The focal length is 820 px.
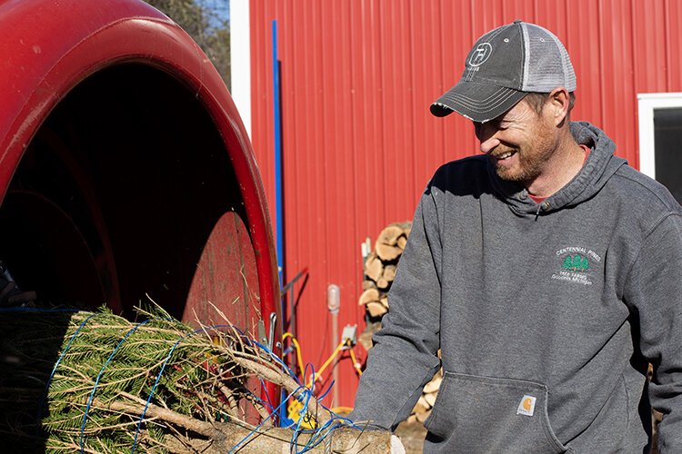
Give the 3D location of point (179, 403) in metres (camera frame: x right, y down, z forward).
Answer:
(-0.48, 0.52, 2.41)

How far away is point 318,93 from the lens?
6875mm

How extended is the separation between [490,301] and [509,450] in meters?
0.43

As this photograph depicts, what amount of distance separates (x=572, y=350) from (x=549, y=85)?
28.9 inches

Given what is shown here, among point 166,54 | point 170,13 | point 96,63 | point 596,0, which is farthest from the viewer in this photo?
point 170,13

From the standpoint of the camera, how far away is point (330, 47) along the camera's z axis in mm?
6828

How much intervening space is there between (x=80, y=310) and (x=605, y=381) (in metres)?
1.62

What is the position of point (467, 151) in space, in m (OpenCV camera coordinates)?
(1.02, -0.61, 6.59)

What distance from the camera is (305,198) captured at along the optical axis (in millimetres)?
6941

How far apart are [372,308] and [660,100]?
275 centimetres

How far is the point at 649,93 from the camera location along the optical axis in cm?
626

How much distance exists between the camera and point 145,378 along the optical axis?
2.30 metres

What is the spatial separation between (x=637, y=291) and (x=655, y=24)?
4675mm

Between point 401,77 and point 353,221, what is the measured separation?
1.25 metres

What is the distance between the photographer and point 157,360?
7.67ft

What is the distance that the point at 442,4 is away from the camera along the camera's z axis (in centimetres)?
659

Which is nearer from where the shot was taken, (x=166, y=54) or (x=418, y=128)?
(x=166, y=54)

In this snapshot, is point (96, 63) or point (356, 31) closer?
point (96, 63)

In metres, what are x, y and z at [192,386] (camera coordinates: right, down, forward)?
(-0.44, 0.47, 2.41)

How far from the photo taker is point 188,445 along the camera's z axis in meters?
2.36

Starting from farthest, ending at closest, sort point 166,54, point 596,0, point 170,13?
point 170,13, point 596,0, point 166,54

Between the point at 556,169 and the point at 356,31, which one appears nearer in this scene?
the point at 556,169

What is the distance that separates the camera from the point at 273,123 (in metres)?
7.00
